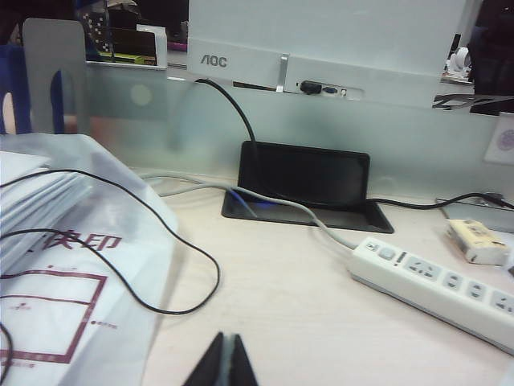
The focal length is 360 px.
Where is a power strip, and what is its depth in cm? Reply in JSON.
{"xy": [479, 309], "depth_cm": 35.8}
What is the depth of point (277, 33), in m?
0.748
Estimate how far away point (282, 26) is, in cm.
74.1
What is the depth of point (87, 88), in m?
0.598
